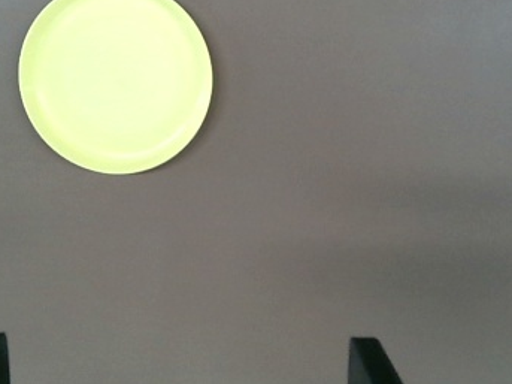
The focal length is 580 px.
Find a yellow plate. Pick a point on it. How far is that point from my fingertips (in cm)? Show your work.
Where the fingertips would meet: pixel (185, 351), depth ~ 16.4 cm
Yellow plate: pixel (115, 72), depth ~ 56.2 cm
Forward = object depth - fingertip depth = 56.2 - 16.4 = 39.8 cm
Right of the fingertips ~ -9.4 cm
Down from the fingertips ~ -12.7 cm
Straight-line distance = sqrt(forward**2 + right**2 + down**2) = sqrt(39.8**2 + (-9.4)**2 + (-12.7)**2) = 42.8 cm
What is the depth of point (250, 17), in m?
0.555
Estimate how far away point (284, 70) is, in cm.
56.3
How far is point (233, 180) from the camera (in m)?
0.581
